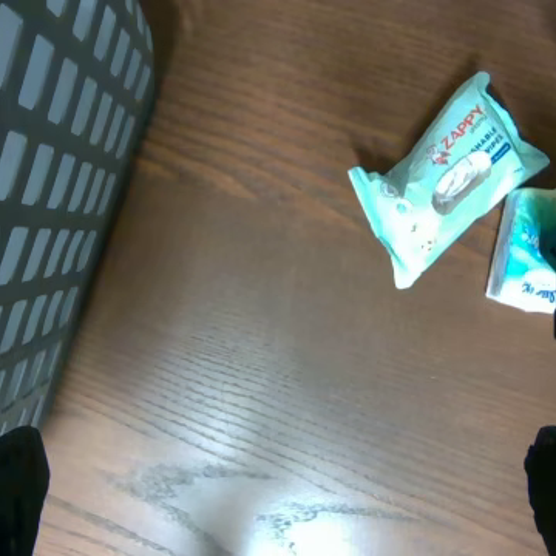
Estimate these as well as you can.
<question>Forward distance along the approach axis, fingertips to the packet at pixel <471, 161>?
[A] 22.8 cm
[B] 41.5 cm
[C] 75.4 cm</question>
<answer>[A]</answer>
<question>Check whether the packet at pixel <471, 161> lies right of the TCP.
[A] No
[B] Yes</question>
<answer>[B]</answer>
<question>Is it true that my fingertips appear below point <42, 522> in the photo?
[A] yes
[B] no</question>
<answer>[B]</answer>
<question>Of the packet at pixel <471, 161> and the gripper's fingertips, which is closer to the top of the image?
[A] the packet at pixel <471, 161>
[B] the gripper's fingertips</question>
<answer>[A]</answer>
